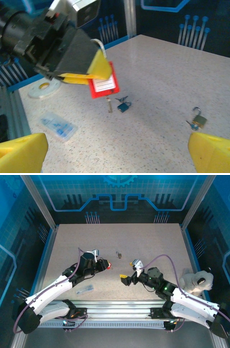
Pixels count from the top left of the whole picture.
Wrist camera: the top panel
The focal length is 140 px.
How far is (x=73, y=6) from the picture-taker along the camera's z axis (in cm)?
17.7

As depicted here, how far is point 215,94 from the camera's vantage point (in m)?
0.402

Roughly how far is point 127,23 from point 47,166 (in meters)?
0.803

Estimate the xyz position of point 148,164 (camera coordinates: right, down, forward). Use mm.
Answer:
(67, 156, 285)

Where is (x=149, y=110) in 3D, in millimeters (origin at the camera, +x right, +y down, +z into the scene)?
(95, 63, 394)

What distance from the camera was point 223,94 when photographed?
0.399 m

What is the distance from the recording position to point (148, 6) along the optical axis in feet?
2.370

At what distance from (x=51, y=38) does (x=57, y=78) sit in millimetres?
61

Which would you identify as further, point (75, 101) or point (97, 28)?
point (97, 28)

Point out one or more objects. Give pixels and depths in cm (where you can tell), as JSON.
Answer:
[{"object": "thin brass-coloured shaft", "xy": [110, 105]}, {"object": "white disc", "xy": [44, 88], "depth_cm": 54.0}, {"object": "key", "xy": [121, 99], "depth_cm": 43.8}, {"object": "red padlock", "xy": [103, 83], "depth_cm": 19.0}]

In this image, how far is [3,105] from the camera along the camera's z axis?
502mm

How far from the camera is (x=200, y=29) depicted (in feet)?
1.880

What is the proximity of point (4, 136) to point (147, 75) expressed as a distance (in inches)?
18.73

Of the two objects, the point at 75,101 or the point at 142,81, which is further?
the point at 142,81

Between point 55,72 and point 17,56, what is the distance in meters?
0.056

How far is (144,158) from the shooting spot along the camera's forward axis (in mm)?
296

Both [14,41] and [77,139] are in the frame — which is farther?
[77,139]

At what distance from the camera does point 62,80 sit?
7.85 inches
